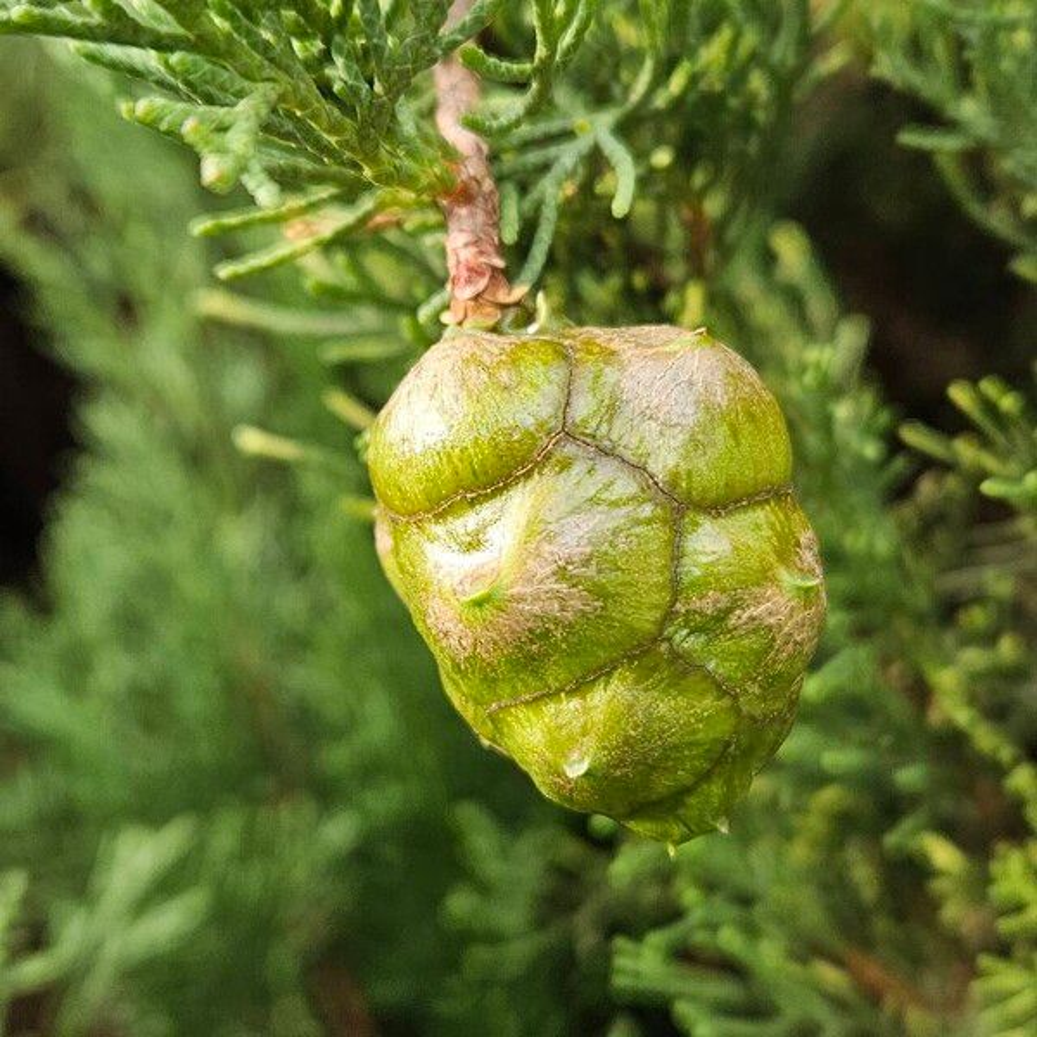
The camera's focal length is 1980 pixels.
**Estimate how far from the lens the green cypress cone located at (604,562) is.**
111 mm.

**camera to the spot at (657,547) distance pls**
112 mm.

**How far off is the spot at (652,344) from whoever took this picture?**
116 mm.

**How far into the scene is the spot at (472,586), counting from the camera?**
112 mm.

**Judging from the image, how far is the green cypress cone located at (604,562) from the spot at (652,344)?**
14 mm.

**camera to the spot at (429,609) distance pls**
115 mm.

